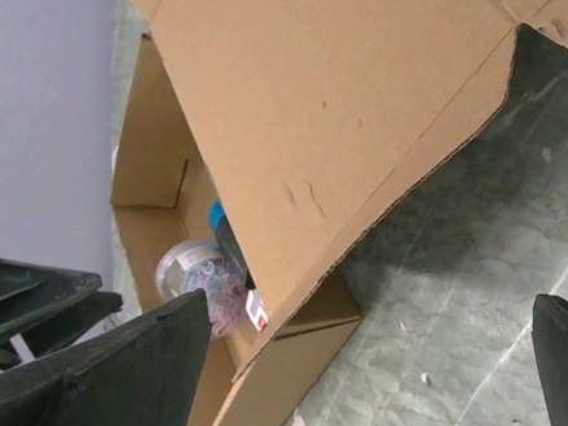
[request] So which is further, the spot at column 443, row 209 or the spot at column 222, row 124? Reply in plain English.
[reply] Depth comparison of the spot at column 443, row 209 and the spot at column 222, row 124: the farther is the spot at column 222, row 124.
[request] Is the spot at column 563, row 259 less than 0.1 m away from where the picture was taken? Write 1 for yes and 0 for no.
[reply] 0
[request] Estimate the distance that separates the spot at column 510, row 199 and the spot at column 443, row 209. Reply in plain English.
[reply] The segment joining the spot at column 510, row 199 and the spot at column 443, row 209 has a length of 0.04 m.
[request] What's the camera depth reading for the spot at column 510, row 199? Reply in plain English.
[reply] The spot at column 510, row 199 sits 0.22 m from the camera.
[request] From where this photo was taken, how far away is the spot at column 229, row 413? Reply in plain English.
[reply] The distance between the lens and the spot at column 229, row 413 is 0.35 m.
[request] Which is further off, the spot at column 354, row 268 or the spot at column 385, row 101? Reply in plain English.
[reply] Of the spot at column 354, row 268 and the spot at column 385, row 101, the more distant from the viewpoint is the spot at column 354, row 268.
[request] Measure the straight-line distance from the spot at column 222, row 124 to the spot at column 385, row 101. Reply in plain English.
[reply] From the spot at column 222, row 124 to the spot at column 385, row 101 it is 0.13 m.
